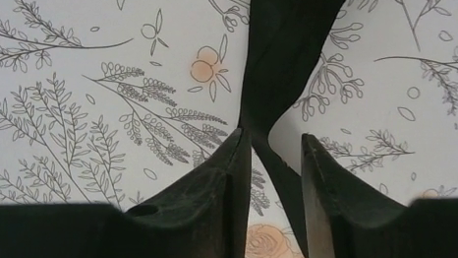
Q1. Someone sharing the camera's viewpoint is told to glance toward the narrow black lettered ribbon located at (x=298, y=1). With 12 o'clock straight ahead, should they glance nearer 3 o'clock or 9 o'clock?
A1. 3 o'clock

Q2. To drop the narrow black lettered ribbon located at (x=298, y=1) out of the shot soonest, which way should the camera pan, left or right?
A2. left

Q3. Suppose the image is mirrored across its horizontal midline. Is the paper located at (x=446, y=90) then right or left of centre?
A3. right

